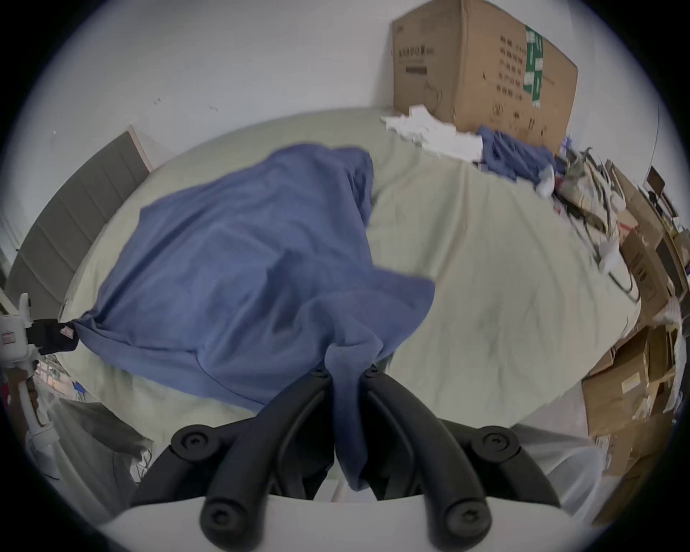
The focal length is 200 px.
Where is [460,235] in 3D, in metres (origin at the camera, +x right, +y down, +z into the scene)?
(0.150, -0.053, 0.235)

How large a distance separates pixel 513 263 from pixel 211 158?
843 millimetres

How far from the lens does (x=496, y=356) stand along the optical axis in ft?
0.493

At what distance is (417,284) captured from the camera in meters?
0.193

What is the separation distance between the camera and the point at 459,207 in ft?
0.880

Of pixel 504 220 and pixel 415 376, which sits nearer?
pixel 415 376

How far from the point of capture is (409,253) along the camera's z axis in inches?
8.83

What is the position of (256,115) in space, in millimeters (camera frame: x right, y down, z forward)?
(-450, -825, 768)

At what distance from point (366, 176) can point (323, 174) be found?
67 millimetres

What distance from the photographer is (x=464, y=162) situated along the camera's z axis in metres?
0.366

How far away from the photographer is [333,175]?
10.86 inches

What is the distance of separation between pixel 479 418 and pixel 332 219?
25.9cm

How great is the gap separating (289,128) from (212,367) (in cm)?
76.2

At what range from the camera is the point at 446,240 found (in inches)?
9.11

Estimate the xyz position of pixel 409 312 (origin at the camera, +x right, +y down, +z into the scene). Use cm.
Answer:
(5.8, 3.1, 17.5)

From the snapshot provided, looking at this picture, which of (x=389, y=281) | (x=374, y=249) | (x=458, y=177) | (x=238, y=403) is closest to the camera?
(x=238, y=403)

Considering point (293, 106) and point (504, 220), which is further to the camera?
point (293, 106)

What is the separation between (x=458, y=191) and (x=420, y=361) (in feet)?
0.941

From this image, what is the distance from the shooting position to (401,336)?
0.534 feet

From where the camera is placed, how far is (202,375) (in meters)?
0.147

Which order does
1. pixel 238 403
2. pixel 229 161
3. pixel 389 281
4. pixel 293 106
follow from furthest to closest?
pixel 293 106, pixel 229 161, pixel 389 281, pixel 238 403

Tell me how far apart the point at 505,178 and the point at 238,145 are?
0.809m

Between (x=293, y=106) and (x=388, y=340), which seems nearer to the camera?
(x=388, y=340)
